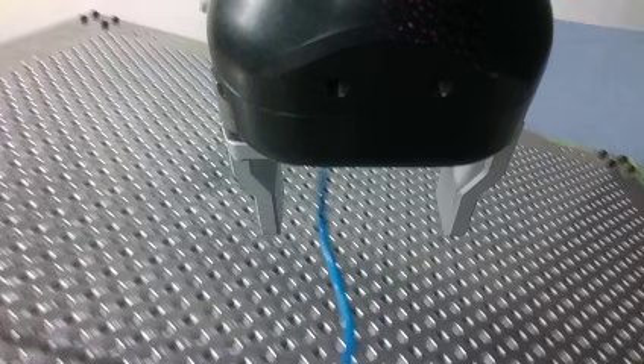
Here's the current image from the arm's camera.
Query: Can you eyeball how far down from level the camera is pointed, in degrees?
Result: Approx. 31 deg.
